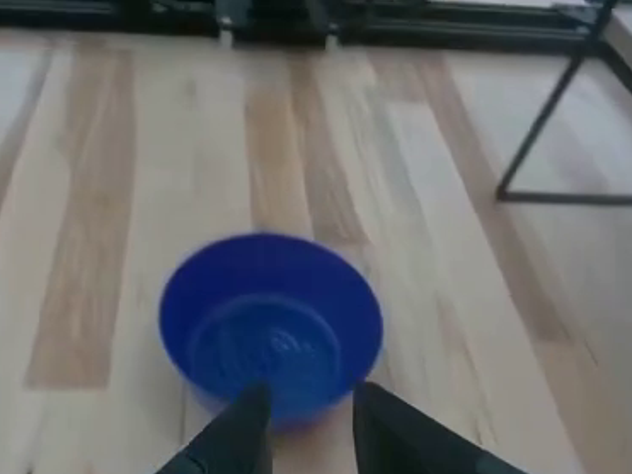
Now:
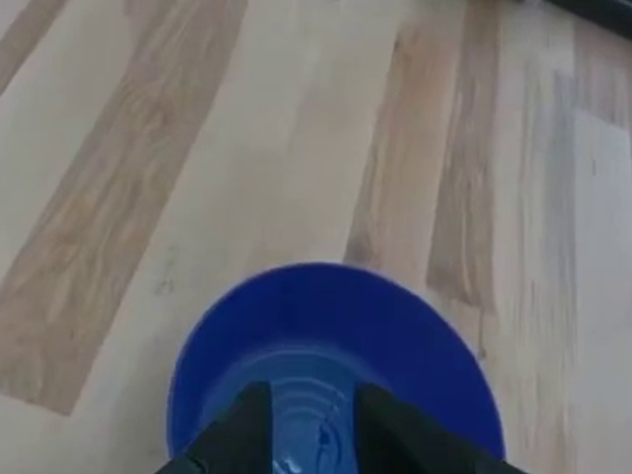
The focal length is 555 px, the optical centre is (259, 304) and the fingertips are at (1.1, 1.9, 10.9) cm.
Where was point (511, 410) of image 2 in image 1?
[399, 298]
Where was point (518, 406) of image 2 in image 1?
[403, 295]
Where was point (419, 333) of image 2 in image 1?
[321, 268]
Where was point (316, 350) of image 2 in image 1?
[255, 298]
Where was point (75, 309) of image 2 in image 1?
[88, 328]
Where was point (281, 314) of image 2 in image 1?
[221, 279]
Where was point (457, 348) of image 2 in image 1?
[349, 272]
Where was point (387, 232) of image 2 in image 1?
[277, 218]
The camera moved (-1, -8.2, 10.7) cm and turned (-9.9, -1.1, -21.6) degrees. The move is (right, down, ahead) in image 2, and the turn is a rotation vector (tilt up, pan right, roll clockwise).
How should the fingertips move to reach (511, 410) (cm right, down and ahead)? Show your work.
Same point in image 1: (399, 298)
Lens distortion: small
Without the rotation = (399, 298) rotated by (9.9, 1.1, 21.6) degrees = (422, 258)
Disparity in y = 258 - 410 = -152 px
Pixels from centre = 258 - 304 = -46 px
Depth = (focal length * move down - pixels from centre * move ahead) / disparity = (555 * (-8.2) - (-46) * 10.7) / (-152) = (-4551 - (-492.2)) / (-152) = -4058.8 / (-152) = 26.7 cm
Right of the camera = (x - centre x) * depth / focal length = (511 - 259) * 26.7 / 555 = 12.1 cm
Down from the camera = (y - centre y) * depth / focal length = (410 - 304) * 26.7 / 555 = 5.1 cm
From the fingertips = (right, down, depth) - fingertips = (12.1, 5.1, 26.7) - (1.1, 1.9, 10.9) = (11.0, 3.2, 15.8) cm
If I closed now, would that point be between the fingertips? no
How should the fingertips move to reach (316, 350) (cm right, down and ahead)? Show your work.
Same point in image 1: (255, 298)
Lens distortion: small
Without the rotation = (255, 298) rotated by (9.9, 1.1, 21.6) degrees = (286, 204)
Disparity in y = 204 - 350 = -146 px
Pixels from centre = 204 - 304 = -100 px
Depth = (focal length * move down - pixels from centre * move ahead) / disparity = (555 * (-8.2) - (-100) * 10.7) / (-146) = (-4551 - (-1070)) / (-146) = -3481 / (-146) = 23.8 cm
Right of the camera = (x - centre x) * depth / focal length = (316 - 259) * 23.8 / 555 = 2.4 cm
Down from the camera = (y - centre y) * depth / focal length = (350 - 304) * 23.8 / 555 = 2.0 cm
From the fingertips = (right, down, depth) - fingertips = (2.4, 2.0, 23.8) - (1.1, 1.9, 10.9) = (1.3, 0.1, 12.9) cm
If I closed now, would that point be between the fingertips? no
